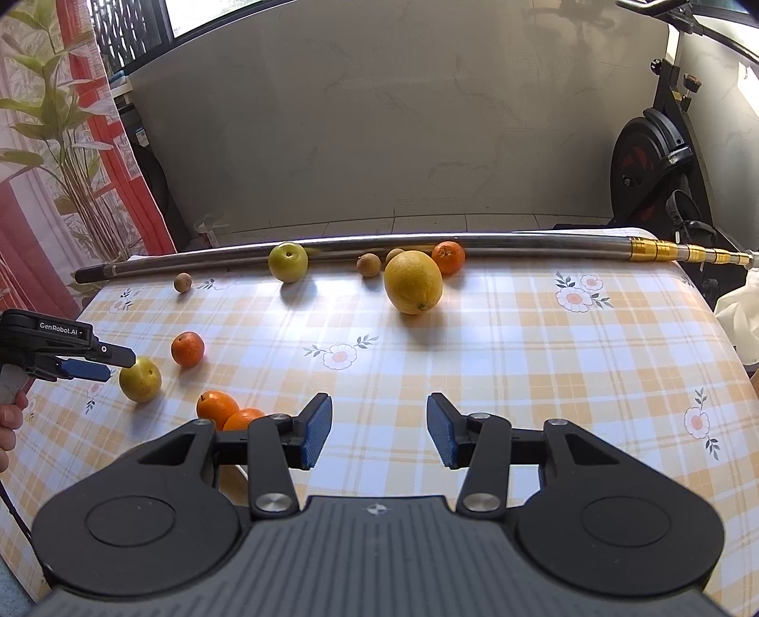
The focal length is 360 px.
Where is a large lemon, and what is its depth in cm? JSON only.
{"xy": [412, 275], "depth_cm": 31.1}
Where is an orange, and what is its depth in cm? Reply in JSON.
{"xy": [214, 406], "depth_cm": 25.4}
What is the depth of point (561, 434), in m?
0.079
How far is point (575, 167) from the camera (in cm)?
115.7
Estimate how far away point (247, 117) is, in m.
1.227
